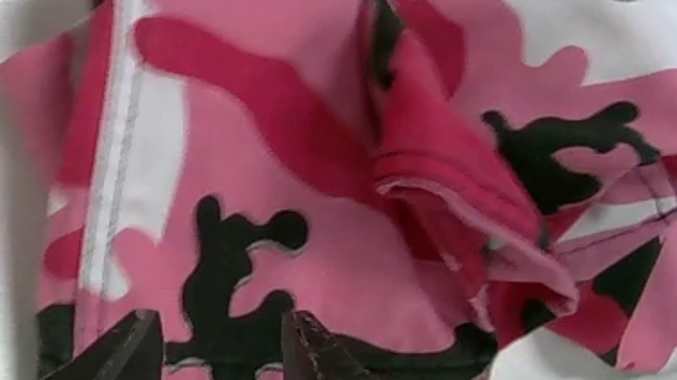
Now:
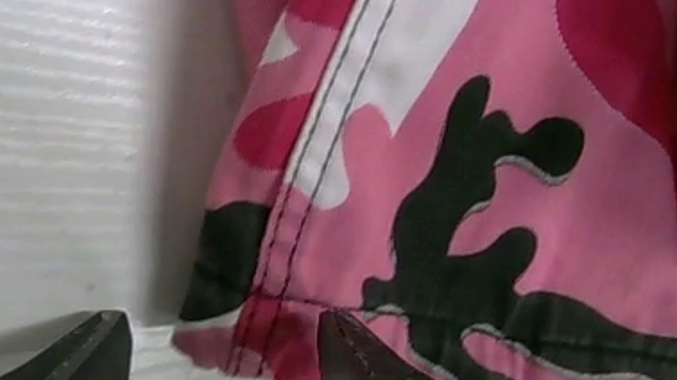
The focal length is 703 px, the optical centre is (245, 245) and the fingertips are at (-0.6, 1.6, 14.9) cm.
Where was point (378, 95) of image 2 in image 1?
[133, 221]
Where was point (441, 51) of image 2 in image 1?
[170, 185]
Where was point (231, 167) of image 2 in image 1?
[44, 282]
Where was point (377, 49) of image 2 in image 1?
[120, 194]
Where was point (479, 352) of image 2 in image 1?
out of view
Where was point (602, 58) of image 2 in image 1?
[310, 165]
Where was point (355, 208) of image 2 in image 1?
[141, 297]
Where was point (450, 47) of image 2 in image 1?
[177, 182]
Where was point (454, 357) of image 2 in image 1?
out of view
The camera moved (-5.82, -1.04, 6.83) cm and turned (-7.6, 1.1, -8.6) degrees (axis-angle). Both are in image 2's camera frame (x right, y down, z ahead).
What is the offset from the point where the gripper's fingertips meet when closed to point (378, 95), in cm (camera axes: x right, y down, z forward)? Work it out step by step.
Match in image 1: (133, 221)
Lens distortion: small
Without the rotation = (133, 221) rotated by (7.6, -1.1, 8.6) degrees = (129, 109)
Shift in x = 129 - 378 = -249 px
Pixels from centre = 129 - 245 = -116 px
Depth = (focal length * move right - pixels from centre * move ahead) / shift = (703 * (-5.82) - (-116) * 6.83) / (-249) = (-4091.46 - (-792.28)) / (-249) = -3299.18 / (-249) = 13.2 cm
Right of the camera = (x - centre x) * depth / focal length = (378 - 245) * 13.2 / 703 = 2.5 cm
Down from the camera = (y - centre y) * depth / focal length = (95 - 245) * 13.2 / 703 = -2.8 cm
From the fingertips = (right, down, depth) - fingertips = (2.5, -2.8, 13.2) - (-0.6, 1.6, 14.9) = (3.1, -4.4, -1.7) cm
Would closing now pinch that exact spot? no
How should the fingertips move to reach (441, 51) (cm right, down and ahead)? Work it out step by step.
Match in image 1: (170, 185)
Lens distortion: small
Without the rotation = (170, 185) rotated by (7.6, -1.1, 8.6) degrees = (172, 78)
Shift in x = 172 - 441 = -269 px
Pixels from centre = 172 - 245 = -73 px
Depth = (focal length * move right - pixels from centre * move ahead) / shift = (703 * (-5.82) - (-73) * 6.83) / (-269) = (-4091.46 - (-498.59)) / (-269) = -3592.87 / (-269) = 13.4 cm
Right of the camera = (x - centre x) * depth / focal length = (441 - 245) * 13.4 / 703 = 3.7 cm
Down from the camera = (y - centre y) * depth / focal length = (51 - 245) * 13.4 / 703 = -3.7 cm
From the fingertips = (right, down, depth) - fingertips = (3.7, -3.7, 13.4) - (-0.6, 1.6, 14.9) = (4.3, -5.3, -1.5) cm
Would closing now pinch that exact spot? no
